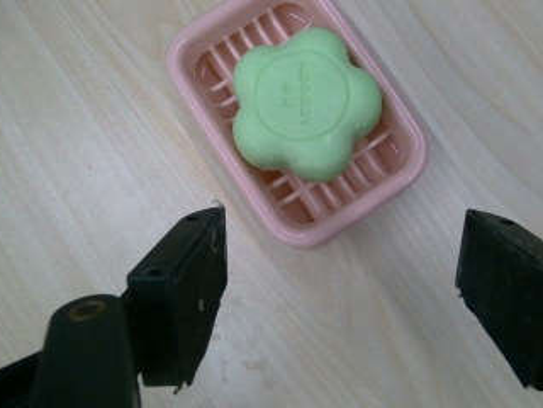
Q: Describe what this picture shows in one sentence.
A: A light green flower-shaped soap rests in a pink slatted dish on a pale wood-grain surface, with black gripper fingers on either side below it.
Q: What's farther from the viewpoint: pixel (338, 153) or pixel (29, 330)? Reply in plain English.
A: Between pixel (338, 153) and pixel (29, 330), the one lying at greater depth is pixel (29, 330).
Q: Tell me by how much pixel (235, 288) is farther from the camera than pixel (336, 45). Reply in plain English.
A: Relative to pixel (336, 45), pixel (235, 288) is further back by 44 mm.
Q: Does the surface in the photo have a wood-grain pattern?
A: Yes, a light wood grain.
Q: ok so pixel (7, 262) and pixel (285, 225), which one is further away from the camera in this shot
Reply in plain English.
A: Of pixel (7, 262) and pixel (285, 225), the more distant from the viewpoint is pixel (7, 262).
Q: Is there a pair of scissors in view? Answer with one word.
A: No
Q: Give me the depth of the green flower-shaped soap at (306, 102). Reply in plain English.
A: The green flower-shaped soap at (306, 102) has a depth from the camera of 150 mm.
